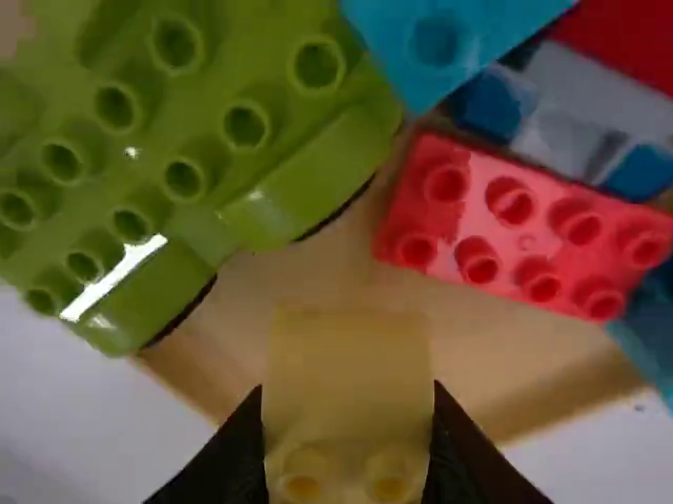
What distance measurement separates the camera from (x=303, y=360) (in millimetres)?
77

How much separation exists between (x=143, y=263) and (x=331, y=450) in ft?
0.173

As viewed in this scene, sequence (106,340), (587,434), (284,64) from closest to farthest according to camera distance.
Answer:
(284,64) → (106,340) → (587,434)

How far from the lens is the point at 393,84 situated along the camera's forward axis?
0.059 m

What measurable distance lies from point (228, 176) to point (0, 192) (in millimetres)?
45

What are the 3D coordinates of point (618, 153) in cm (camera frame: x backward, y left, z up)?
(-7.8, -5.3, 2.0)

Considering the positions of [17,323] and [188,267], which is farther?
[17,323]

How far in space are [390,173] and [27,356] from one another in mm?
132

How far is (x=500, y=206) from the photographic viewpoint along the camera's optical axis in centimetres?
8.6

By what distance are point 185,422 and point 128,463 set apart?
3.7cm

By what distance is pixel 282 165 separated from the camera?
0.066 m

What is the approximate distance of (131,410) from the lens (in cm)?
14.5

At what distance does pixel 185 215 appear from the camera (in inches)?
3.17

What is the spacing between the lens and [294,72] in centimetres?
6.4

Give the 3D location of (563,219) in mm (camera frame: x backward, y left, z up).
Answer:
(-87, -46, 8)

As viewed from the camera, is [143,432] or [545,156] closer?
[545,156]

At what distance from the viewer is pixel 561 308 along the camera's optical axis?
99 millimetres

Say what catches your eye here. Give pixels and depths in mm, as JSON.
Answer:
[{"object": "red brick", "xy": [515, 231], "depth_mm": 90}, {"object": "blue brick", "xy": [441, 41], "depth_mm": 56}, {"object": "yellow block", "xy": [347, 361], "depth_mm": 76}]
